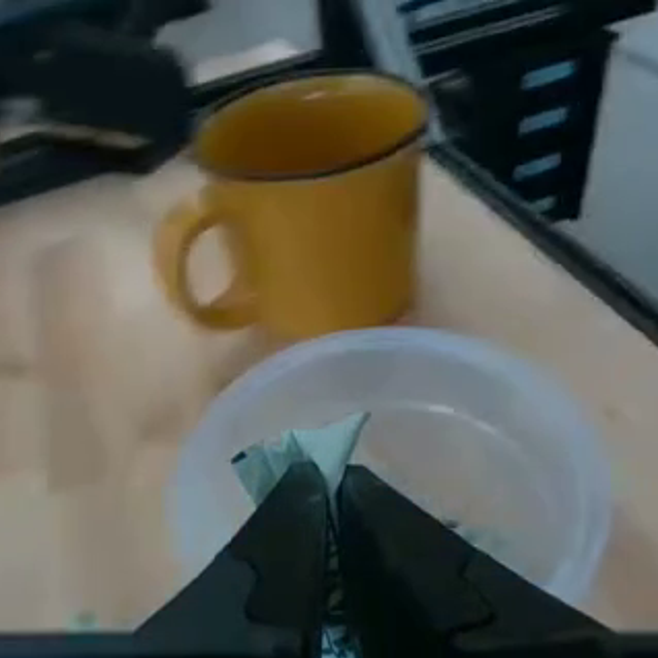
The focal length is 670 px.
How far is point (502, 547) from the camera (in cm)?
20.3
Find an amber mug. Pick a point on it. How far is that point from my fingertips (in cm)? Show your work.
Where the fingertips would meet: pixel (331, 494), depth ≈ 11.0 cm
Amber mug: pixel (308, 145), depth ≈ 33.9 cm
Ahead = object depth - fingertip depth = 33.9 - 11.0 = 22.9 cm
Right of the fingertips ≈ 0.9 cm
Down from the fingertips ≈ -13.7 cm
Total distance = √(ahead² + right² + down²) = √(22.9² + 0.9² + (-13.7)²) = 26.7 cm
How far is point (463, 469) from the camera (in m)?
0.215
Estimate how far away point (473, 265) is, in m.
0.356
